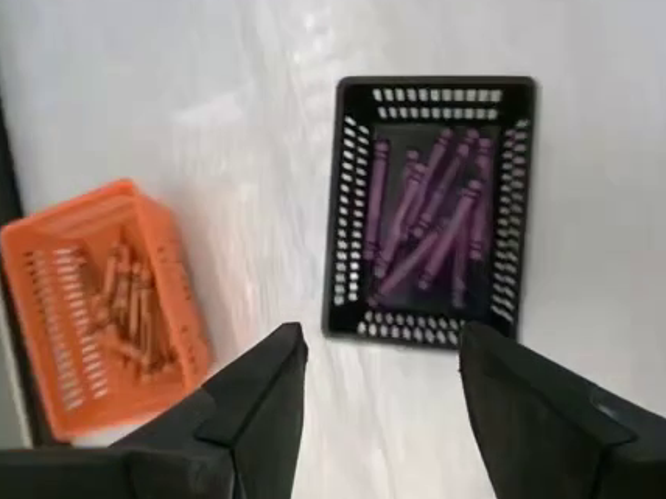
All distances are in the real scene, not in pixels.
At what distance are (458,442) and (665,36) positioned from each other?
28.6 centimetres

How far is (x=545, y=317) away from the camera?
32.0 cm

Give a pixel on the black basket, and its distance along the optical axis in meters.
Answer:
(431,207), 0.334 meters

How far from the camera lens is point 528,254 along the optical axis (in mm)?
324

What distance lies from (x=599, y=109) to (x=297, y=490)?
0.328 meters

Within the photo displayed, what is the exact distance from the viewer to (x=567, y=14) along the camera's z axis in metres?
0.321

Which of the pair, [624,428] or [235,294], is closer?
[624,428]

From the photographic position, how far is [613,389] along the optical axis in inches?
12.15

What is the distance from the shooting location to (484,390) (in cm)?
9.0

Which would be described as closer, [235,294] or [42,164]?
[235,294]

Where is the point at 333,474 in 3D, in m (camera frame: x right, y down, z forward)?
(0.000, 0.160, 0.352)

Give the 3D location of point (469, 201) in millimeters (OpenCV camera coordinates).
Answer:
(87, -31, 321)

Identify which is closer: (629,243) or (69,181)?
(629,243)

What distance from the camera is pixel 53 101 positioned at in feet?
1.385

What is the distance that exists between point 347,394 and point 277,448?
284 millimetres

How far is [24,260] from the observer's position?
366mm

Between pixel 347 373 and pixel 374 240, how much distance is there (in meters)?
0.096

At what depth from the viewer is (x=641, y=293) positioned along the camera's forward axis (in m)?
0.306
